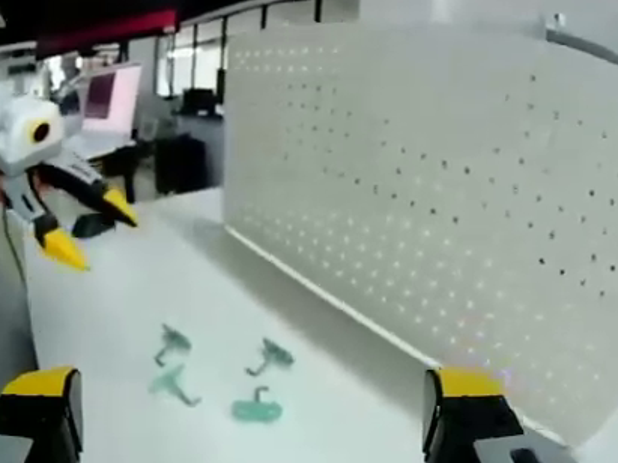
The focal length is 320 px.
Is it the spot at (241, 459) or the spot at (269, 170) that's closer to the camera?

spot at (241, 459)

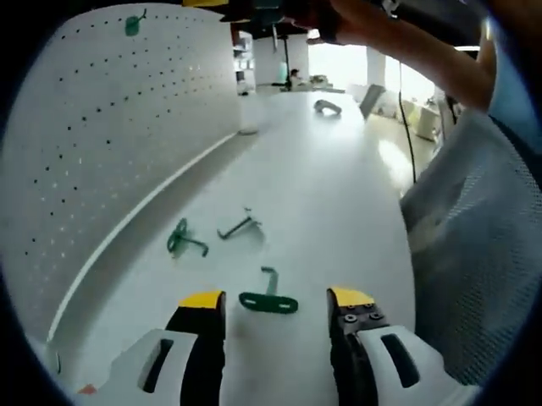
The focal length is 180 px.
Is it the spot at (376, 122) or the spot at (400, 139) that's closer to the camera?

spot at (400, 139)

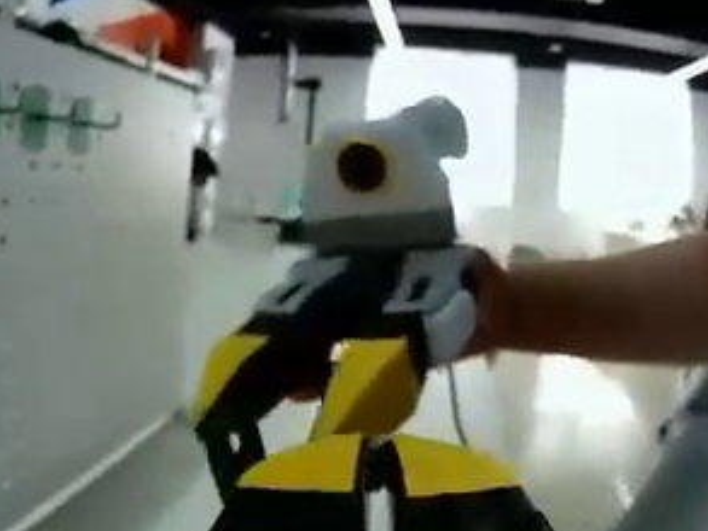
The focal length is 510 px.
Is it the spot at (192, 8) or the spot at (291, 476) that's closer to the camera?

spot at (291, 476)

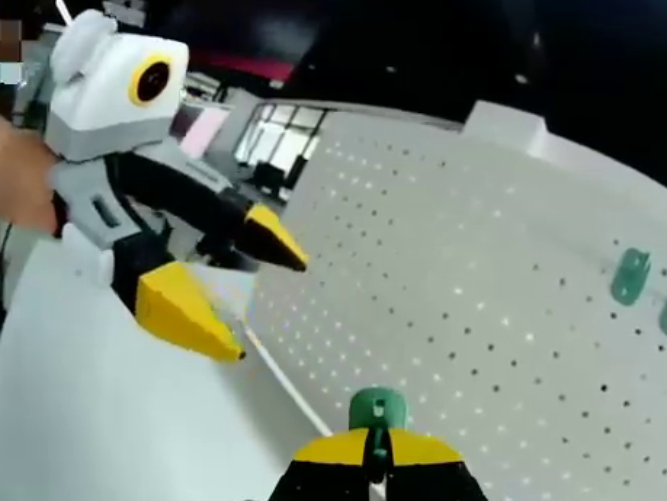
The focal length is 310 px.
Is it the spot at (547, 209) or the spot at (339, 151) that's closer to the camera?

spot at (547, 209)

